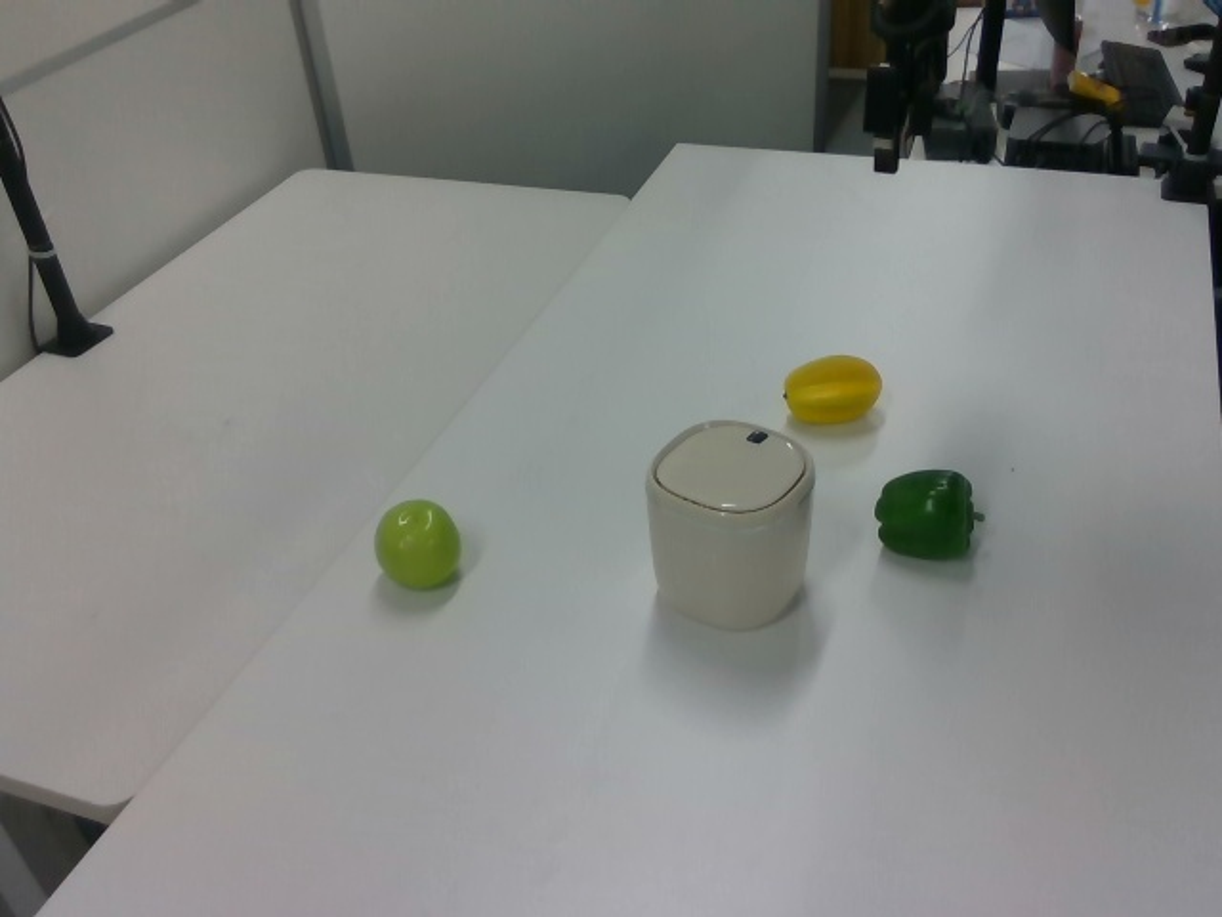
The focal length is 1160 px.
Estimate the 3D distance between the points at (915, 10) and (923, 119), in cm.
14.8
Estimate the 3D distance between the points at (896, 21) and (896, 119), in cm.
8.2
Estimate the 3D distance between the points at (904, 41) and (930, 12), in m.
0.031
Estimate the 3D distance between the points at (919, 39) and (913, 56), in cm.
2.3
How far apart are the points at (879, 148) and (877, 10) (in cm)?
11.6
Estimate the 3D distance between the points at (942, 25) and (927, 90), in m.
0.107
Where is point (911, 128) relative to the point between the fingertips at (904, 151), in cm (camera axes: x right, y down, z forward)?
1.4, -3.0, 2.8
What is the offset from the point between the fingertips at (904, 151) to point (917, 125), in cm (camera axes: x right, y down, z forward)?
1.9, -3.2, 2.3
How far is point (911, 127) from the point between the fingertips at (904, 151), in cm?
4.3
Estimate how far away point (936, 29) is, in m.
0.995
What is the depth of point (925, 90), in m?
1.100
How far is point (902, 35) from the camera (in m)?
0.999
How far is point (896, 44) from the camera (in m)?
1.005
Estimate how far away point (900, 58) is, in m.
1.011
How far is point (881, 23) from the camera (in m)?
1.006
